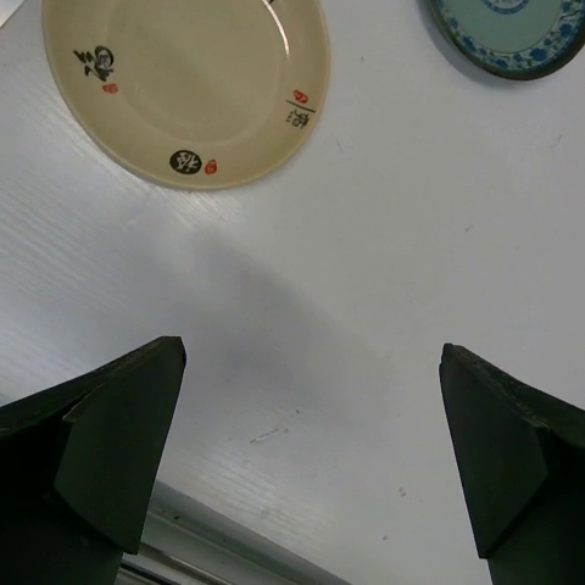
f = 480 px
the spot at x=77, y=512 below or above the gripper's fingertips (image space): Below.
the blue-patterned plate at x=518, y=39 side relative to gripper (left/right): Right.
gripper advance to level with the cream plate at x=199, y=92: 18 cm.
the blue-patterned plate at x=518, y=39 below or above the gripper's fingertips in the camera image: Above.
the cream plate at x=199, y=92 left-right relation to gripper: Left.
